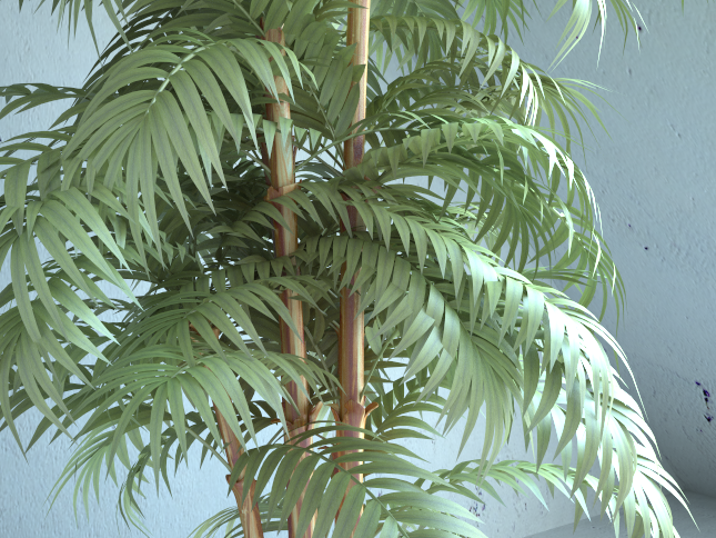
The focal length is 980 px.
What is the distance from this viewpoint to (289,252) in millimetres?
1036

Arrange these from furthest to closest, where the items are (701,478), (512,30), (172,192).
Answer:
(701,478) → (512,30) → (172,192)

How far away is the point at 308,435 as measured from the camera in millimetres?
1019

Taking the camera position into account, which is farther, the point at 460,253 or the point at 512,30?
the point at 512,30

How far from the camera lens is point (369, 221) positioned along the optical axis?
3.10 feet

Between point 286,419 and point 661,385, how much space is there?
6.20 feet

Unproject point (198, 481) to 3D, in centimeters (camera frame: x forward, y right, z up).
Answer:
(218, -35, -46)

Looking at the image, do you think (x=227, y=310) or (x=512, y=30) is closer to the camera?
(x=227, y=310)

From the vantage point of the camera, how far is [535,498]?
2706 mm

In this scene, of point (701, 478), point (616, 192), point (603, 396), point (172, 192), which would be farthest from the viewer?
point (701, 478)

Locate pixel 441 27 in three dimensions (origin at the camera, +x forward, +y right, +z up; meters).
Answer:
(1.11, 0.09, 0.28)

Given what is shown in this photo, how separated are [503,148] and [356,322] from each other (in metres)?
0.25

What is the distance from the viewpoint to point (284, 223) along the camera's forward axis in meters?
1.01

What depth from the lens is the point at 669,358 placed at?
2587mm

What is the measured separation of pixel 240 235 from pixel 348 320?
16cm

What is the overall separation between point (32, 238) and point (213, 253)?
417 mm

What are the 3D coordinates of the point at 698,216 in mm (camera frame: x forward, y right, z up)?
(2124, 745, 115)

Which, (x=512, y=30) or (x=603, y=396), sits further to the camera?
(x=512, y=30)

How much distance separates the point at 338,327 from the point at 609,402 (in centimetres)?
35

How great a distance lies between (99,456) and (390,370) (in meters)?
1.19

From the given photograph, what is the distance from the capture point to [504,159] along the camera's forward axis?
108 cm

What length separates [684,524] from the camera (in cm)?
272

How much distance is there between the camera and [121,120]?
2.64 feet
